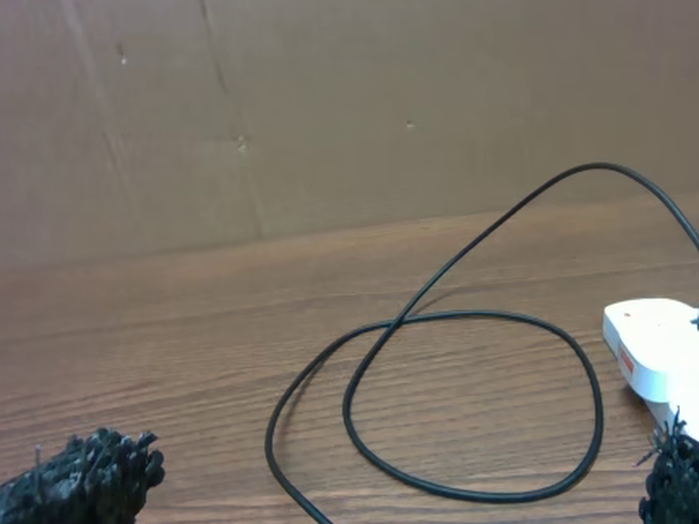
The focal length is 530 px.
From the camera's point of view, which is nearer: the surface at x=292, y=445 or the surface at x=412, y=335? surface at x=292, y=445
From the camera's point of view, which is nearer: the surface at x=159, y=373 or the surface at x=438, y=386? surface at x=438, y=386
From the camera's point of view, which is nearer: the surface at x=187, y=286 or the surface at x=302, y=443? surface at x=302, y=443
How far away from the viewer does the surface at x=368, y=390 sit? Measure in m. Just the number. 0.382
